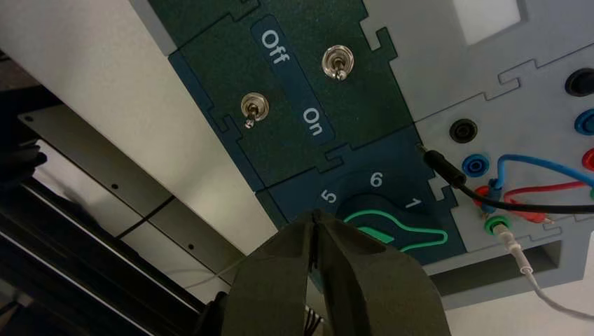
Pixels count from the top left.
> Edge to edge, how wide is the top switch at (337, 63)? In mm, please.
17 mm
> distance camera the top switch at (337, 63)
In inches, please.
6.3 in
